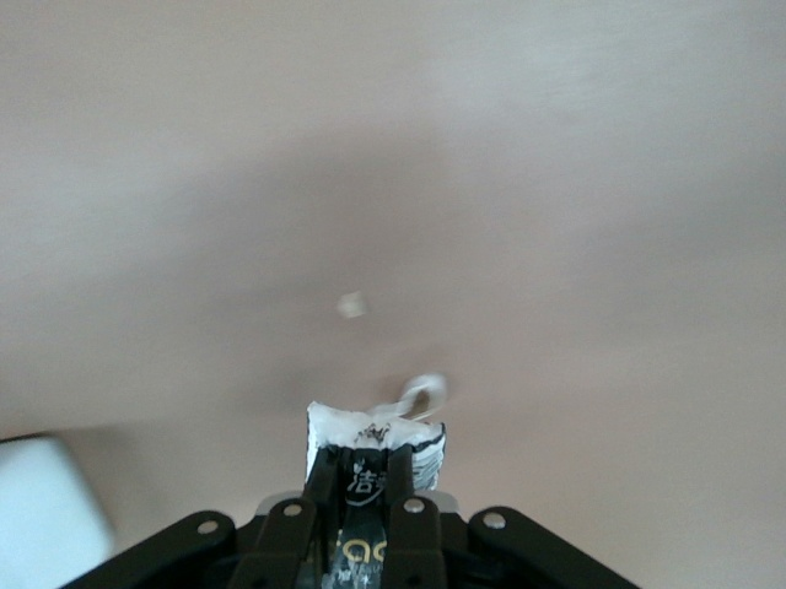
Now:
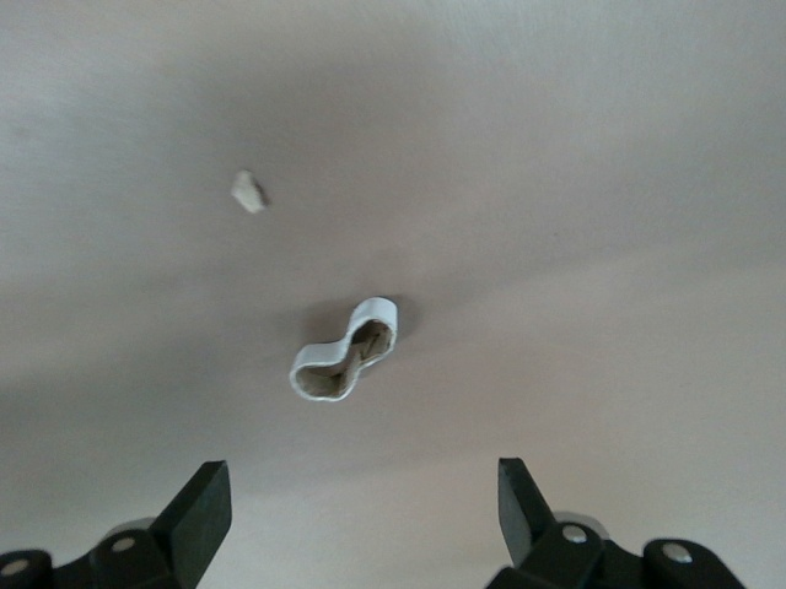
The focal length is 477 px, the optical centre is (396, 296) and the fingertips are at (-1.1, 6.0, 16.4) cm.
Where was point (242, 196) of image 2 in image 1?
[343, 309]
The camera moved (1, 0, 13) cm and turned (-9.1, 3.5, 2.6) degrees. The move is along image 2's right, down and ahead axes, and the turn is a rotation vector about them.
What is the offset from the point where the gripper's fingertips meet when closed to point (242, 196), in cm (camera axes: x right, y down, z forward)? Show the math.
Same point in image 1: (343, 309)
Lens distortion: small
With the camera's turn undone = (343, 309) rotated by (9.1, -3.5, -2.6) degrees = (312, 236)
Shift in x = 312 − 242 = 70 px
Pixels from centre = 312 − 396 = -84 px
Depth = (focal length × move right − pixels from centre × move ahead) ÷ shift = (477 × 1 − (-84) × 13) ÷ 70 = (477 − (-1092)) ÷ 70 = 1569 ÷ 70 = 22.4 cm
Right of the camera = (x − centre x) × depth ÷ focal length = (242 − 396) × 22.4 ÷ 477 = -7.2 cm
Down from the camera = (y − centre y) × depth ÷ focal length = (196 − 296) × 22.4 ÷ 477 = -4.7 cm
From the fingertips = (right, down, depth) − fingertips = (-7.2, -4.7, 22.4) − (-1.1, 6.0, 16.4) = (-6.1, -10.7, 6.0) cm
Would the fingertips close on that exact spot? no
